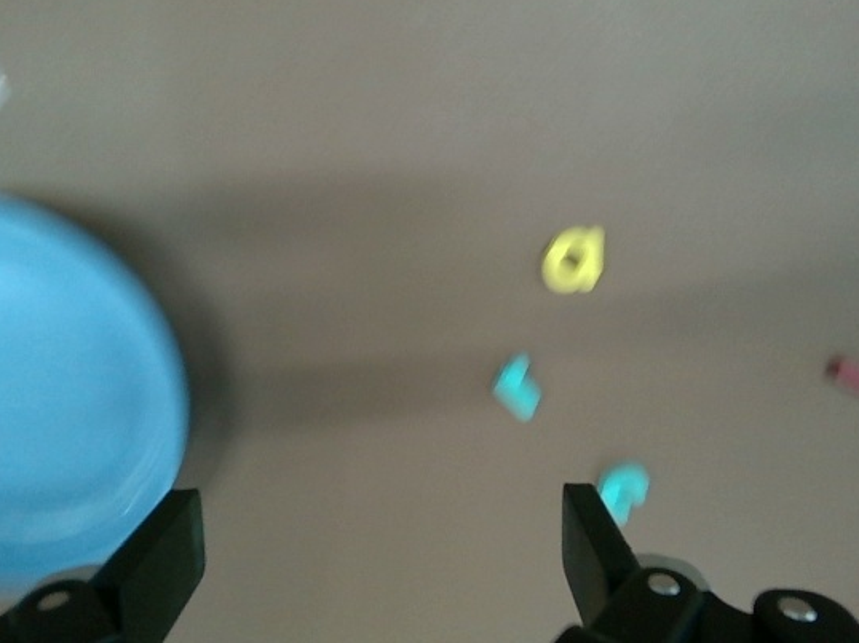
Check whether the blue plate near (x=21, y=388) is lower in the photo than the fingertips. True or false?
False
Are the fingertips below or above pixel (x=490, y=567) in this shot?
Above
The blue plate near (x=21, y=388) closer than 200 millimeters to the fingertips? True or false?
False
